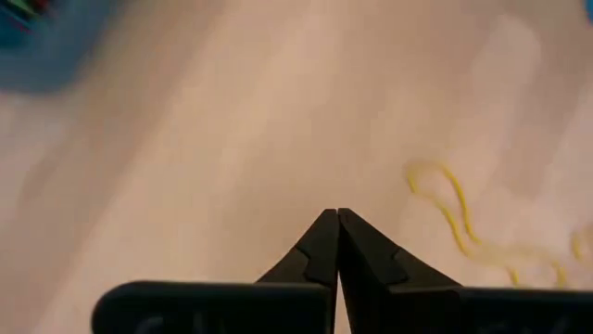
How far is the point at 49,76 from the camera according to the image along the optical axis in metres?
0.201

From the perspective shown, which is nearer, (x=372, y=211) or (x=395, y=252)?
(x=395, y=252)

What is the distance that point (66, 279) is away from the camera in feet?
0.648

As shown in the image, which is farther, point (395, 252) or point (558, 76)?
point (558, 76)

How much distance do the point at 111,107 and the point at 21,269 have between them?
121 mm

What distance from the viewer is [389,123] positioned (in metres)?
0.231

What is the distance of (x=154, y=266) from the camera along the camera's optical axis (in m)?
0.205

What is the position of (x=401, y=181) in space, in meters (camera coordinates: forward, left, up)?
(0.229, -0.078, -0.008)

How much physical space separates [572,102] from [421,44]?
0.140 meters

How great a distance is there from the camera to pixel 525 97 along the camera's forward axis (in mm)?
246

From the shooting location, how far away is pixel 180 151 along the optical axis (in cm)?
21.2

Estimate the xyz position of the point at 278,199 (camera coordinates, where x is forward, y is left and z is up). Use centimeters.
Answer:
(21.8, 1.5, -2.1)

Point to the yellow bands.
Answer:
(455,218)

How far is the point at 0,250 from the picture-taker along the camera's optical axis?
0.638ft

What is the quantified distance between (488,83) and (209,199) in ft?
0.782

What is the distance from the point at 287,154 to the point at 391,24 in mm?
133

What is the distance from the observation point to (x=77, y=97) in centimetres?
20.6

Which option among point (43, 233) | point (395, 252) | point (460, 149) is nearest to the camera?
point (395, 252)
